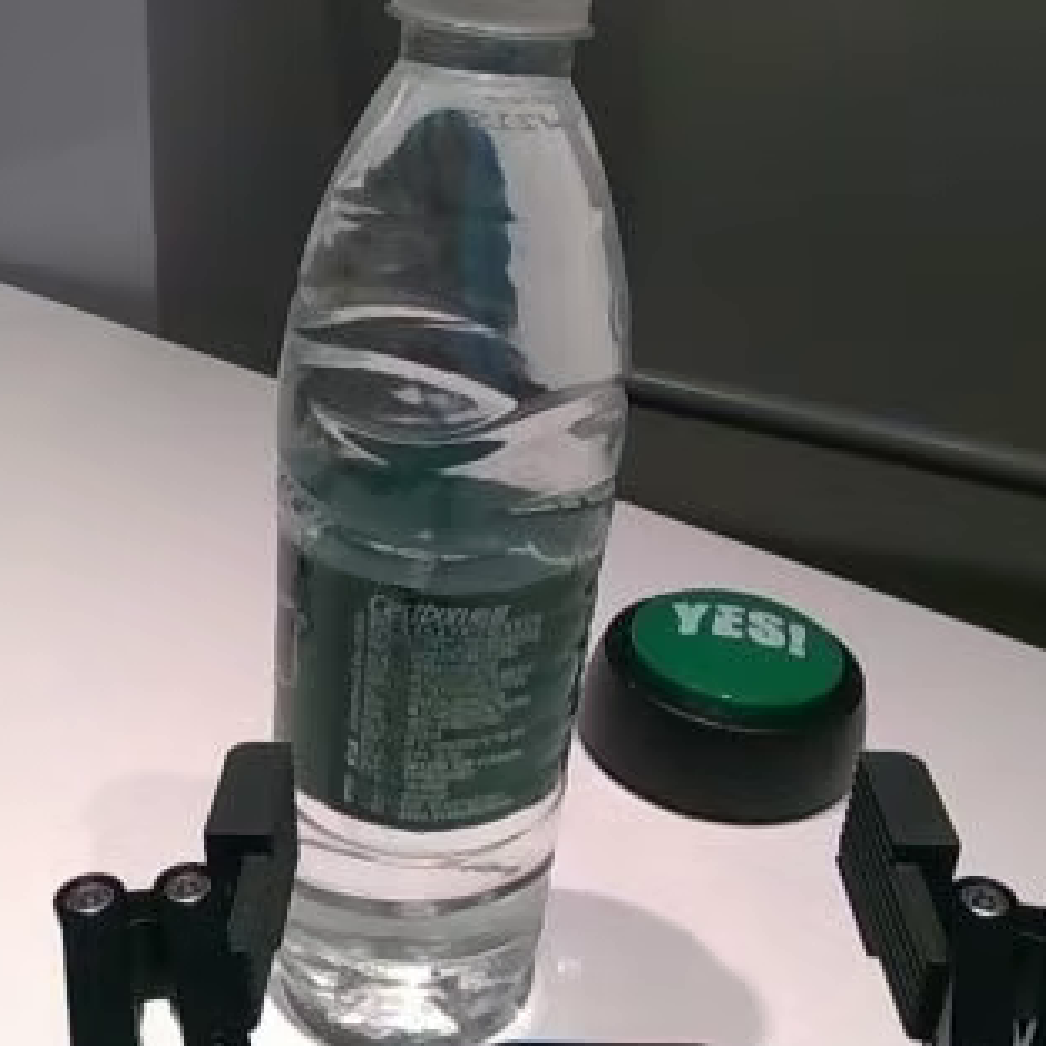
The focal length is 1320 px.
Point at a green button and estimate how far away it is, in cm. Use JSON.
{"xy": [733, 656], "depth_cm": 39.0}
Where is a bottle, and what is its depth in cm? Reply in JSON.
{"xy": [452, 375], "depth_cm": 22.0}
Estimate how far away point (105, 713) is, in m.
0.40
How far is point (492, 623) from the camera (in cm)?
24.3
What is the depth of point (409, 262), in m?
0.21
